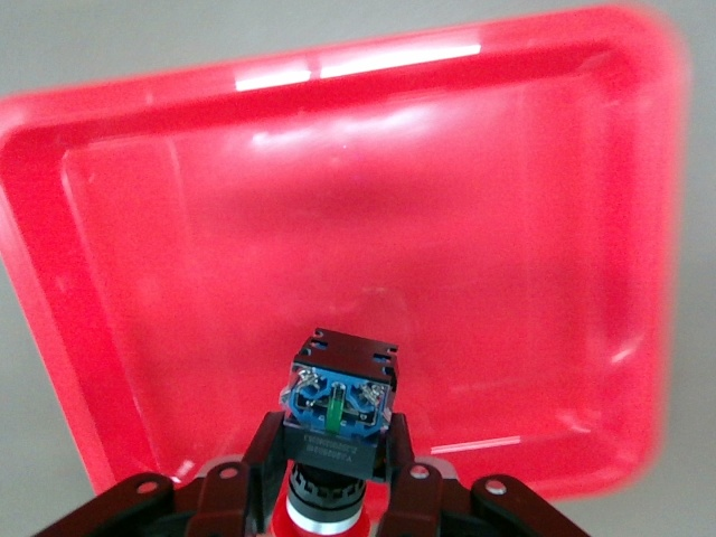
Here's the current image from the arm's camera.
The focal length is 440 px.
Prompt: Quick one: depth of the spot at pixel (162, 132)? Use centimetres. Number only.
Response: 22.8

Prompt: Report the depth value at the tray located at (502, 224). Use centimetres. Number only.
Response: 24.3

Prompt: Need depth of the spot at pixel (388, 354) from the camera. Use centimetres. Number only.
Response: 16.2

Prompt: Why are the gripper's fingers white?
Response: They aren't white; they're black.

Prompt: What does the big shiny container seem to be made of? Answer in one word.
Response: Plastic

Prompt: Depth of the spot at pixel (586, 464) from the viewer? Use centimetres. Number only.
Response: 26.2

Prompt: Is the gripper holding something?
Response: Yes, a small switch-like part.

